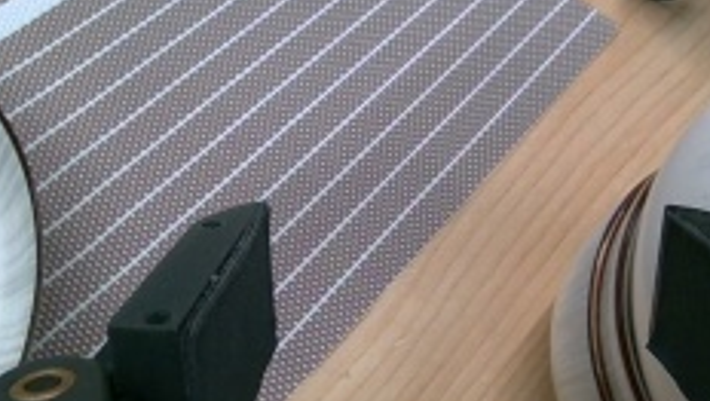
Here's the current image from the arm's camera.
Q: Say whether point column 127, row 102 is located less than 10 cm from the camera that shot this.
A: no
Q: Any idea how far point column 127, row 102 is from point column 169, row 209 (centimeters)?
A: about 4.1 cm
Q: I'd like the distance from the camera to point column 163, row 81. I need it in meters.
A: about 0.234 m
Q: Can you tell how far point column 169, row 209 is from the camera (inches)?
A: about 8.6 in
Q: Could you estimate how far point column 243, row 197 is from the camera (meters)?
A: about 0.223 m
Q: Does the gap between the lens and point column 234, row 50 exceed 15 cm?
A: yes
